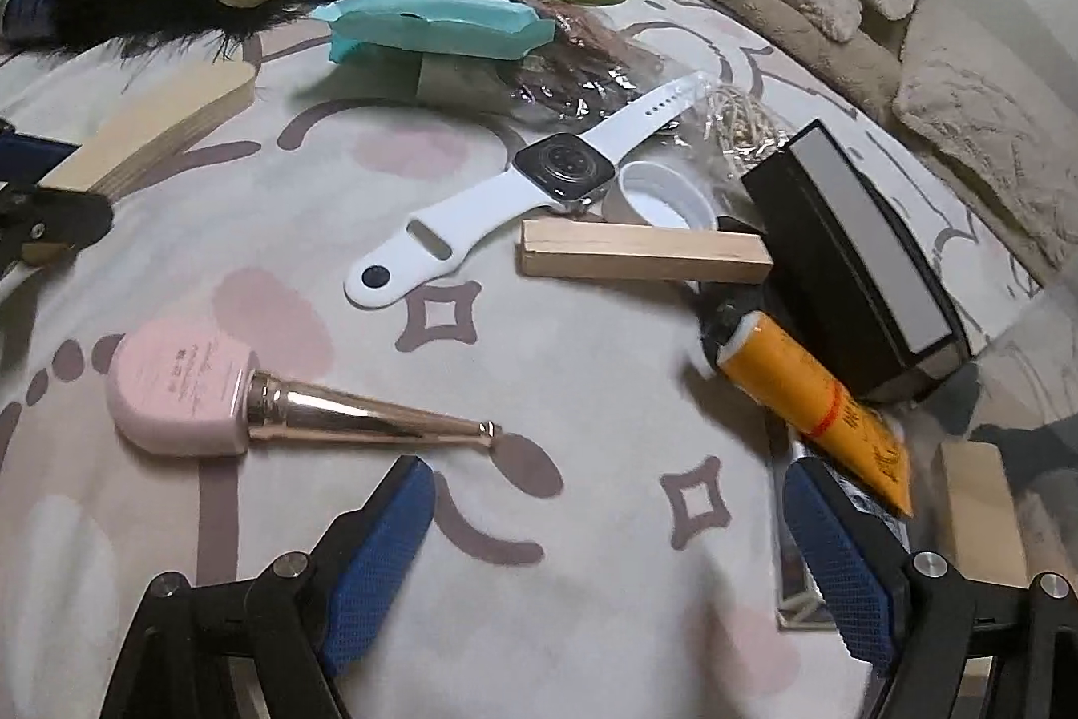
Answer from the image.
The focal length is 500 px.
Tap the white smartwatch on its left side, camera view. Does the white smartwatch end up farther or closer, relative to the orange tube?
closer
Splitting the image with a vertical line between the orange tube and the wooden block near (639, 252), is the wooden block near (639, 252) in the right or left part?
left
Loading items starting from the right side of the image, is the gold cap near (354, 414) loaded after or before the wooden block near (639, 252)?
after
Which would survive longer if the image were gradually cropped from the right: the white smartwatch or the gold cap near (354, 414)?
the gold cap
Suppose a fan blew on the black box near (857, 258) from the side that faces away from the centre of the picture. Which way would it get pushed, right or left?
left
A puck slides from the black box near (857, 258) horizontally toward the right border of the image. Will it go over the image's central vertical line?
no
